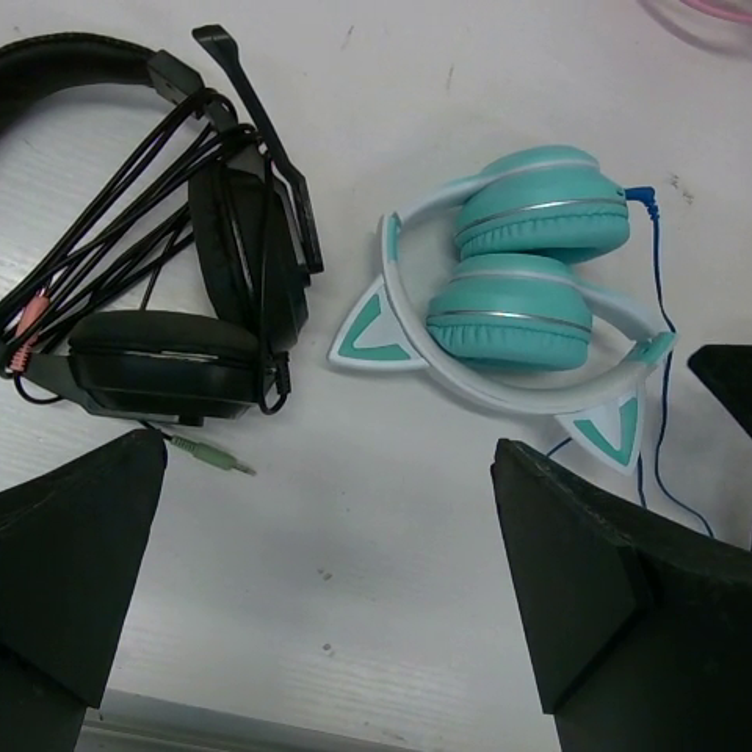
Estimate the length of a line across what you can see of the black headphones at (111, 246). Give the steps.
True span ~ 16.8 cm
Opposite edges: (102, 38), (119, 415)
Apparent span = sqrt((119 - 102)**2 + (415 - 38)**2) = 377 px
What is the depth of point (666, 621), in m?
0.068
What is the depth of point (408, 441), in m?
0.350
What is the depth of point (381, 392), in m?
0.347
